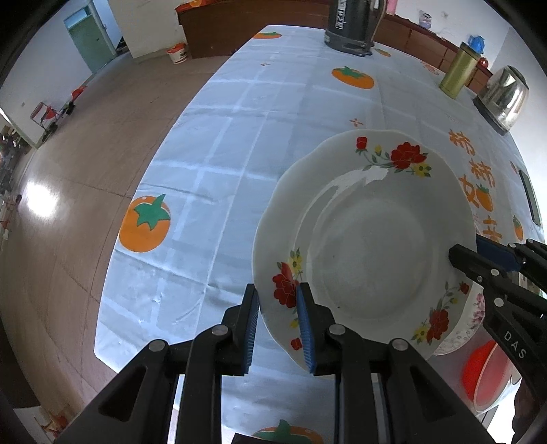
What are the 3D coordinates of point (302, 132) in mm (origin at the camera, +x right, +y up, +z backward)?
(36, 143, -265)

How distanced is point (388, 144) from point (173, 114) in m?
1.91

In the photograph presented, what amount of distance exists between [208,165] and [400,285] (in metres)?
0.25

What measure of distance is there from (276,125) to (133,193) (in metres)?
1.39

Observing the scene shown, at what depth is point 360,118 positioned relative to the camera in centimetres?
27.5

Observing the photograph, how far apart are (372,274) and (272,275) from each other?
0.242 feet

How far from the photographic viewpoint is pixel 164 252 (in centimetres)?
22.2

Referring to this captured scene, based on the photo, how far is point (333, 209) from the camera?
131 millimetres

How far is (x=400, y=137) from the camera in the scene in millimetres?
110

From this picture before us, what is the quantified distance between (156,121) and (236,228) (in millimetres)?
1875

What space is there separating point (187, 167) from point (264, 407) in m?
0.31

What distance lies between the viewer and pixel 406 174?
0.403ft

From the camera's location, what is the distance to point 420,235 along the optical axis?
0.446 ft

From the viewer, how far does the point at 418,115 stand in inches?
11.12

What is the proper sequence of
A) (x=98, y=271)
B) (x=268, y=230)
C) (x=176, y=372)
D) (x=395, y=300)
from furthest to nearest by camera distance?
(x=98, y=271) > (x=395, y=300) > (x=268, y=230) > (x=176, y=372)

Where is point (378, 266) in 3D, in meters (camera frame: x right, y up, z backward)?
(0.074, -0.022, -0.137)

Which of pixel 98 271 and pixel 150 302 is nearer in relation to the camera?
pixel 150 302

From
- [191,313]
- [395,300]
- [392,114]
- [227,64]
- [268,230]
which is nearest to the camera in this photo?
[268,230]

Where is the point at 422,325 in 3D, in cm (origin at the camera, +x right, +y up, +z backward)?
(11.3, -6.9, -12.2)

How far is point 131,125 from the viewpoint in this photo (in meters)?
1.46

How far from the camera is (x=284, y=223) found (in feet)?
0.39

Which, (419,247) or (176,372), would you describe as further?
(419,247)

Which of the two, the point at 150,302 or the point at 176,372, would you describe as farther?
the point at 150,302
